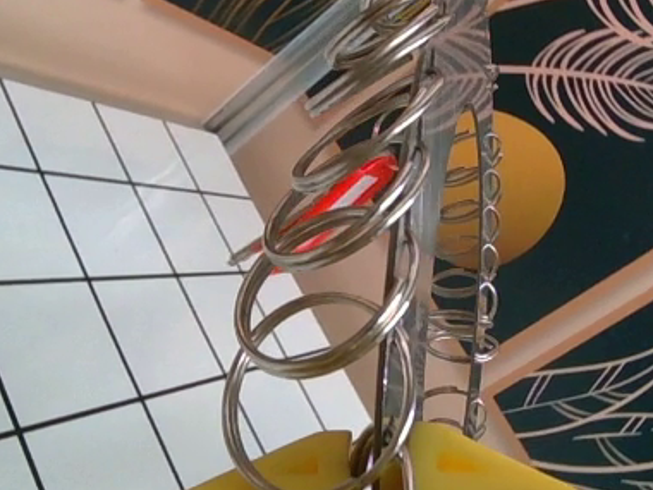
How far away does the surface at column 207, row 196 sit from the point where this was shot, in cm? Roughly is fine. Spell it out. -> Seventy-three centimetres.
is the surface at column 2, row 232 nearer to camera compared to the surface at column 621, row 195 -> Yep.
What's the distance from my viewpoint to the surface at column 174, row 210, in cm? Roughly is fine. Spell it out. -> Sixty-seven centimetres.
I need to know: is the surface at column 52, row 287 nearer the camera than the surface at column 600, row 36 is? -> Yep.
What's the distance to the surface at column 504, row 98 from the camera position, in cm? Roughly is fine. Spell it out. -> Seventy-three centimetres.
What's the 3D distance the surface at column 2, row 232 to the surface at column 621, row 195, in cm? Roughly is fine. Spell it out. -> Fifty-six centimetres.
